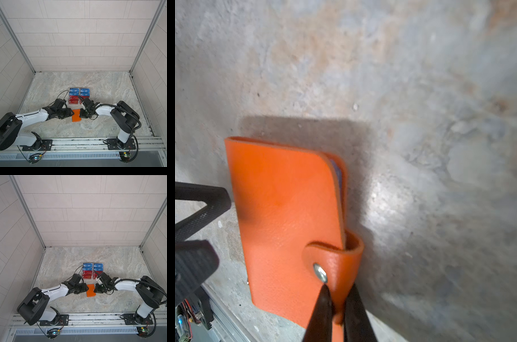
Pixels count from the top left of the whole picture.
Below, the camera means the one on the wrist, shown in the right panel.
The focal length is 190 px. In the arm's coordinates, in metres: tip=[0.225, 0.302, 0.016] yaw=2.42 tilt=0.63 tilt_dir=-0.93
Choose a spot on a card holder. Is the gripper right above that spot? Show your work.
Card holder: pixel (284, 213)
Going straight down, the gripper lands at: (340, 284)
Gap right in the image: about -0.024 m
Gap up in the image: about 0.036 m
Image right, in the arm's axes = (cos(yaw), sin(yaw)) = (cos(2.42), sin(2.42)) = (-0.751, 0.661)
Image up, in the arm's axes = (-sin(yaw), cos(yaw)) = (-0.661, -0.751)
Move = gap right * image right + gap up * image up = -0.024 * (-0.751, 0.661) + 0.036 * (-0.661, -0.751) = (-0.006, -0.043) m
Target = tip + move = (0.225, 0.302) + (-0.006, -0.043) = (0.219, 0.259) m
Distance to move = sqrt((-0.006)^2 + (-0.043)^2) = 0.043 m
Lined up (within 0.02 m)? 0.043 >= 0.02, so no
